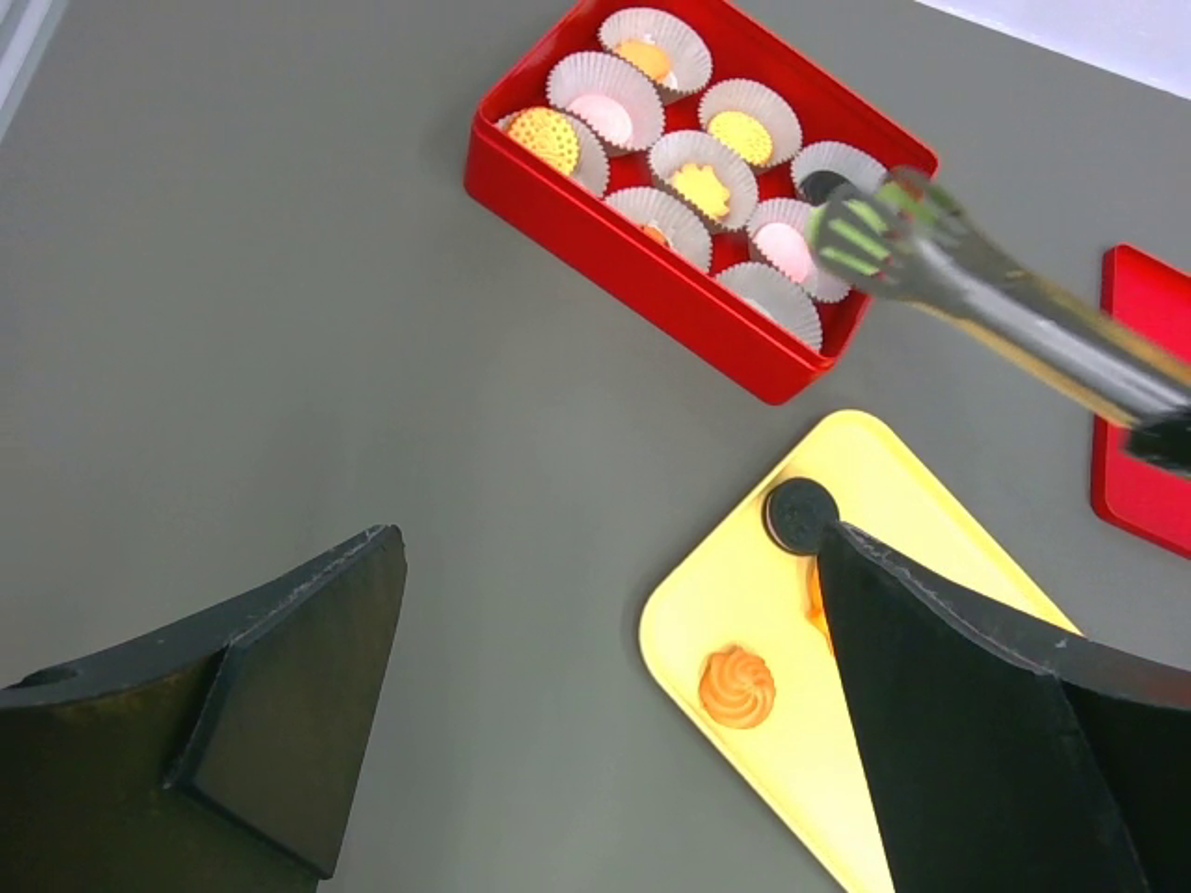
Estimate the actual length of the paper cup near [588, 79]. Somewhere around 3.1 inches.
What's the actual width across the paper cup near [588, 79]? Roughly 2.0 inches.
Determine whether the pink cookie near [778, 240] or the yellow tray near [737, 590] is closer to the camera. The yellow tray is closer to the camera.
